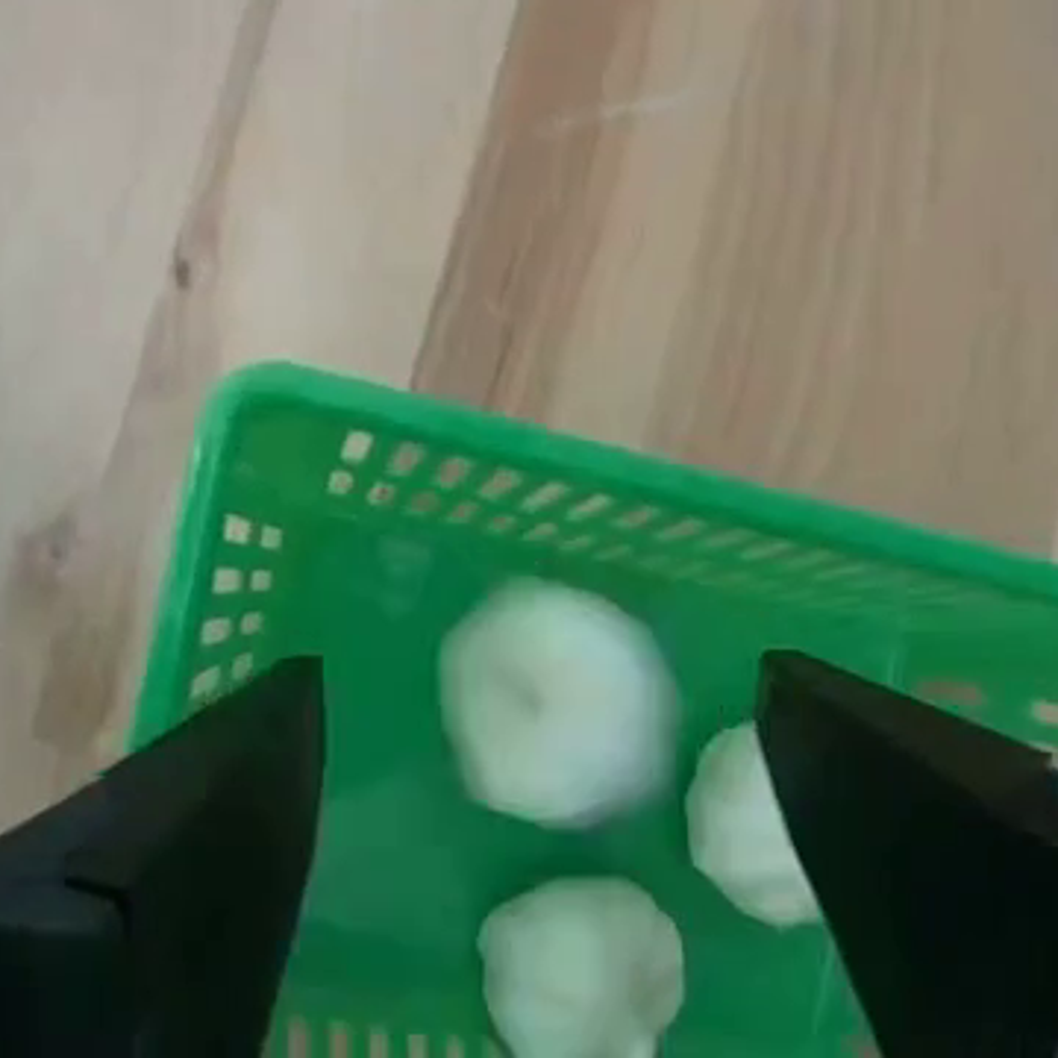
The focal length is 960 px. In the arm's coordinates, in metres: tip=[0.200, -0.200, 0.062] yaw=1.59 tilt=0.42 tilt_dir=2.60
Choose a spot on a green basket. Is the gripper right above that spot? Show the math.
Green basket: at (295, 553)
Going straight down, the gripper lands at: (422, 644)
Gap right in the image ~ -0.023 m
Gap up in the image ~ 0.016 m
Image right, in the arm's axes = (cos(yaw), sin(yaw)) = (cos(1.59), sin(1.59)) = (-0.019, 1.000)
Image up, in the arm's axes = (-sin(yaw), cos(yaw)) = (-1.000, -0.019)
Move = gap right * image right + gap up * image up = -0.023 * (-0.019, 1.000) + 0.016 * (-1.000, -0.019) = (-0.016, -0.023) m
Goal = tip + move = (0.200, -0.200) + (-0.016, -0.023) = (0.184, -0.223) m
Length of the move = sqrt((-0.016)**2 + (-0.023)**2) = 0.028 m
Lined up (within 0.02 m)? 0.028 >= 0.02, so no
